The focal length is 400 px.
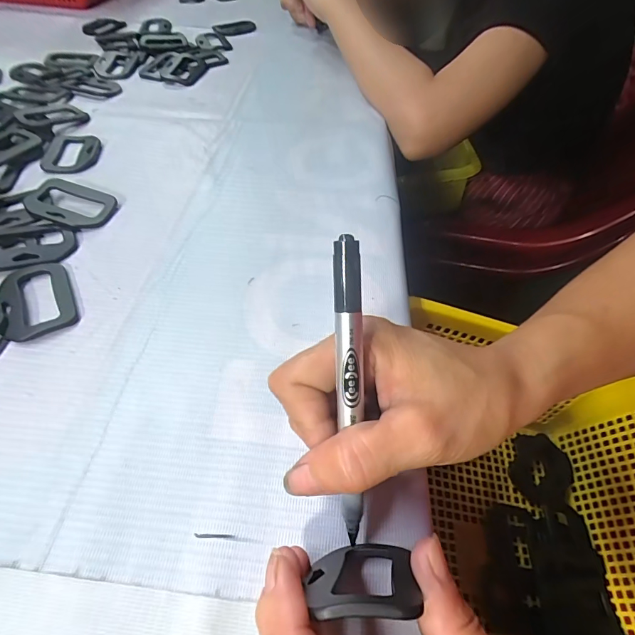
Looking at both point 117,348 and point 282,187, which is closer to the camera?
point 117,348

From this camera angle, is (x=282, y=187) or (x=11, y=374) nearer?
(x=11, y=374)

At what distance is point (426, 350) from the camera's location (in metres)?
0.16

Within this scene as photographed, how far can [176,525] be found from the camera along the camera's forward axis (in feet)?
0.58

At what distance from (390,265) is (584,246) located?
1.384 feet

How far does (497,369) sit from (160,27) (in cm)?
66.1

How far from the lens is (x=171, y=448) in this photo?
7.84 inches

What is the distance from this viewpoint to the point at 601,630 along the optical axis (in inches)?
11.22

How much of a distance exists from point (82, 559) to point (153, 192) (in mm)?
266

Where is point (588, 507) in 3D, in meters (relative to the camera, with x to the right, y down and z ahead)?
(0.228, 0.161, 0.337)

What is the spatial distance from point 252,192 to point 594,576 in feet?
1.31

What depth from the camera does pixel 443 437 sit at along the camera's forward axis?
0.460ft

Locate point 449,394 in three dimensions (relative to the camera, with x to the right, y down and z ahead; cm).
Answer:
(4.9, 2.9, 15.0)

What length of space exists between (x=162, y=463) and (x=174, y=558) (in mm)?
43

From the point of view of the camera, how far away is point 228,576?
0.17 m

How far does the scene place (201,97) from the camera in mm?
439

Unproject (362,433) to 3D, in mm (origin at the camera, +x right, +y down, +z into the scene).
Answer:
(16, 41, 143)

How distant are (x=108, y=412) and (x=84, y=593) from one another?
0.08 m

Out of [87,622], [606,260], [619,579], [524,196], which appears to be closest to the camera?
[87,622]

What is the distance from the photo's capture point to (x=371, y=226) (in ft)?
1.02

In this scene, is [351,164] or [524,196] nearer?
[351,164]

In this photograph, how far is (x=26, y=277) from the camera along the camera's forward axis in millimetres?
262

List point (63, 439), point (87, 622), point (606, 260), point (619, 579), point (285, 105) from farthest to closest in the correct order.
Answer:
point (285, 105), point (619, 579), point (606, 260), point (63, 439), point (87, 622)
